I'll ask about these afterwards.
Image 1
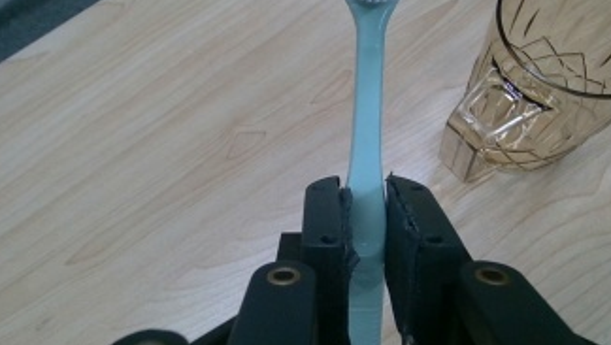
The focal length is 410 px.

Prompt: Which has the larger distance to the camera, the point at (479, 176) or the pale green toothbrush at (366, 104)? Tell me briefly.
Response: My answer is the point at (479, 176).

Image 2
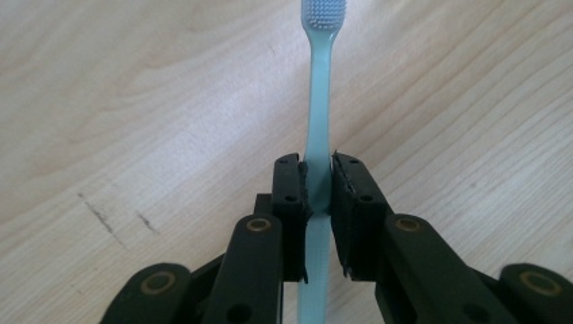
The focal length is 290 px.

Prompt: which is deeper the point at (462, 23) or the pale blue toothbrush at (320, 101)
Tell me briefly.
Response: The point at (462, 23), by depth.

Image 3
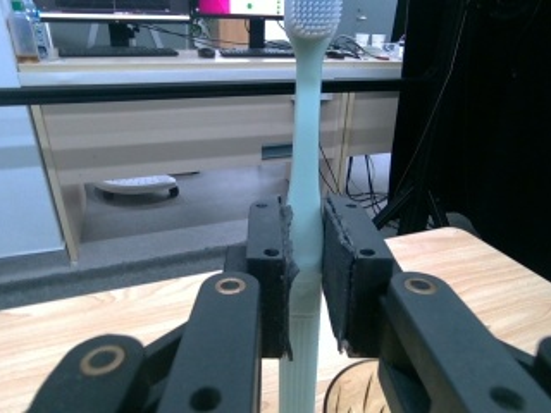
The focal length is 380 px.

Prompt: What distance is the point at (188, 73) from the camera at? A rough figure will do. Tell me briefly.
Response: 120 cm from the camera.

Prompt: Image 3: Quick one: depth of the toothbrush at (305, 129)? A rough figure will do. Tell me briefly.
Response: I'd say 10 cm.

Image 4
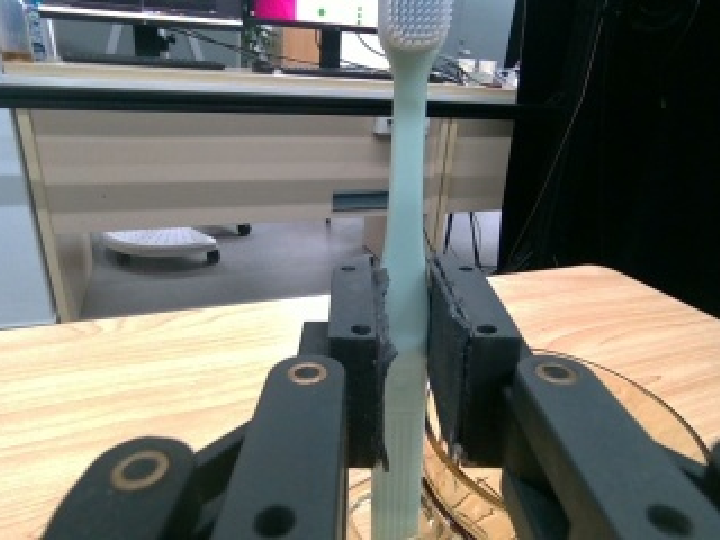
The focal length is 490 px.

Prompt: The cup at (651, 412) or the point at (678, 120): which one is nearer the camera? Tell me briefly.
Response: The cup at (651, 412) is the nearer one.

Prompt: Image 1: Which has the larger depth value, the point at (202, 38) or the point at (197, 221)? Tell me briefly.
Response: Looks like the point at (202, 38).

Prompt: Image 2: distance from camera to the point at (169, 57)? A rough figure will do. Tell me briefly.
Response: About 16 cm.

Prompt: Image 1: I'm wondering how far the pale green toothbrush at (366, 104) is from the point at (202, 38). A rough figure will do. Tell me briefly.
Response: Around 26 cm, point to point.

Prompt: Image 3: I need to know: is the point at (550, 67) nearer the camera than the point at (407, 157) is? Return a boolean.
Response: True

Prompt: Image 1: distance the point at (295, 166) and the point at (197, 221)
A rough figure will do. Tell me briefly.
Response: That's roughly 7 cm.

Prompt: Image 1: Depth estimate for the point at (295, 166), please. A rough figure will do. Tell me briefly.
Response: Around 28 cm.

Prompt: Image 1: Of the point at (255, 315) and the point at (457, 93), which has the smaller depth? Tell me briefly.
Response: The point at (255, 315), I think.

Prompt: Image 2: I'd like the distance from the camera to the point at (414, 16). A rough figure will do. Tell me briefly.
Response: Estimated at 16 cm.

